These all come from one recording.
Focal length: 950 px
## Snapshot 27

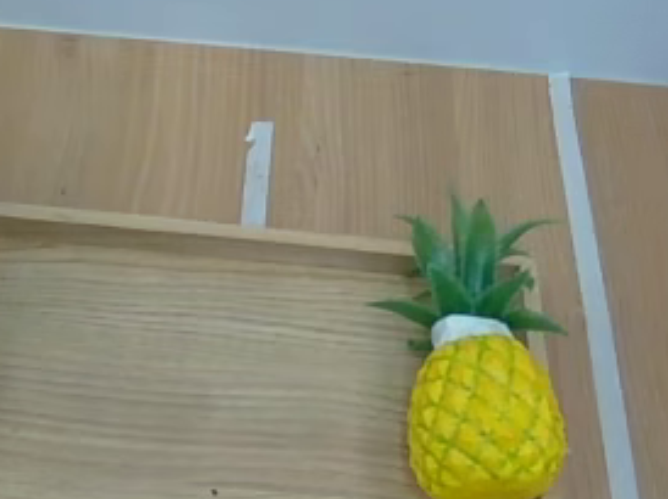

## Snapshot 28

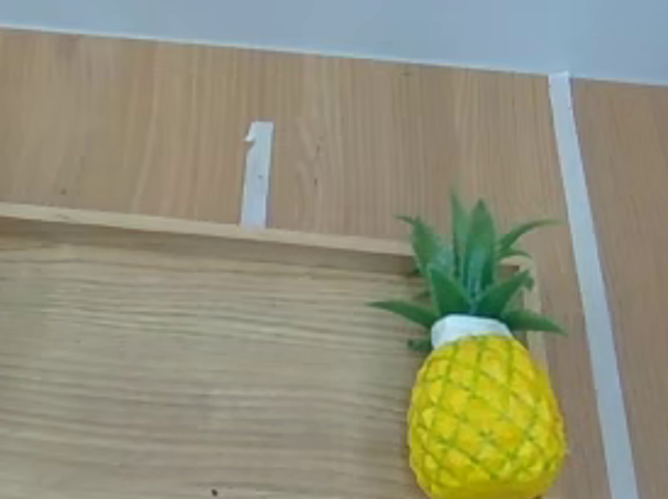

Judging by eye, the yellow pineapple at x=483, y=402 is 33.6 centimeters from the camera.
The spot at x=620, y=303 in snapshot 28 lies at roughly 45.7 centimeters from the camera.
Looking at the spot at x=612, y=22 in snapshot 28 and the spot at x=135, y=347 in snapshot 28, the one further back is the spot at x=612, y=22 in snapshot 28.
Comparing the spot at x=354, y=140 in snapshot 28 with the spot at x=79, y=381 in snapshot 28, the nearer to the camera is the spot at x=79, y=381 in snapshot 28.
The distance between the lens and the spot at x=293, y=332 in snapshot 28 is 41.5 centimeters.
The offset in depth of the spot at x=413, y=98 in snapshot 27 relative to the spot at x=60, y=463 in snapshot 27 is 16.8 centimeters.
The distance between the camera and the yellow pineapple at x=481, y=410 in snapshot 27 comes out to 33.5 centimeters.
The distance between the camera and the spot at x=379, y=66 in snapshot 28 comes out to 54.5 centimeters.
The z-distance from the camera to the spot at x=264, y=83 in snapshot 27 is 52.6 centimeters.
